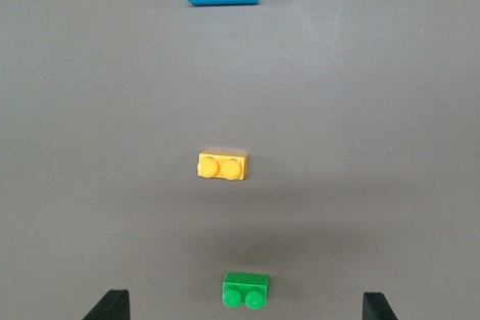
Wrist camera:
Report the horizontal and vertical correction that brings the gripper in line with the yellow block.

6.6 cm to the left; 1.2 cm up

With respect to the gripper, is the green brick located on the left or on the right?

left

After a 70 cm push forward along its pointing axis, is the end effector still shy of the green brick? (Y/N)

N

how far till the fingertips are even with the yellow block

36.7 cm

